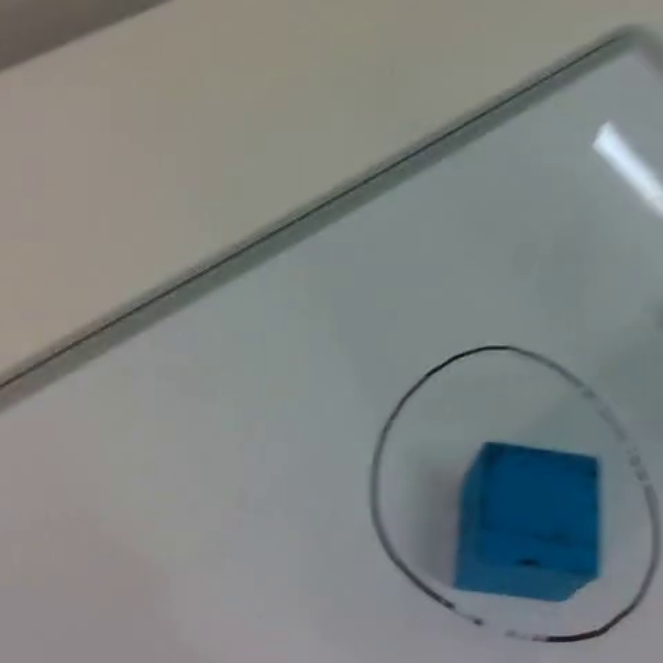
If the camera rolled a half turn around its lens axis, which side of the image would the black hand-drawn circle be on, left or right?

Left.

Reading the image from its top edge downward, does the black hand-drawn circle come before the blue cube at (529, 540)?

Yes.

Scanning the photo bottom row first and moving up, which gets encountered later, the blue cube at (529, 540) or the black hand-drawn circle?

The black hand-drawn circle.

